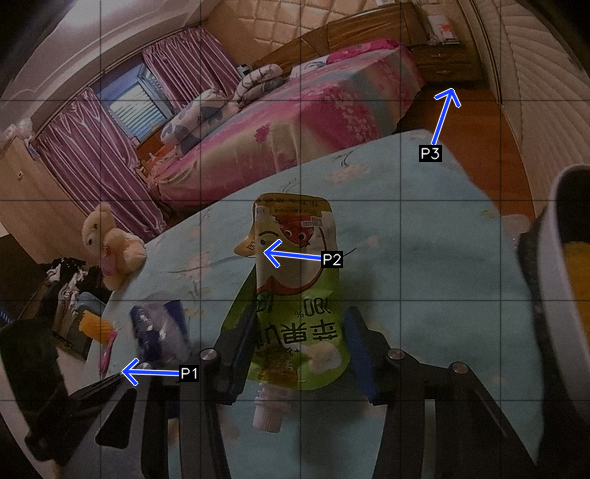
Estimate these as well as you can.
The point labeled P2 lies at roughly 0.118 metres from the camera.
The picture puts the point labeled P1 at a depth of 0.237 metres.
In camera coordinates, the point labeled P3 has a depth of 1.180 metres.
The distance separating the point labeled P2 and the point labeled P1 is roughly 0.328 metres.
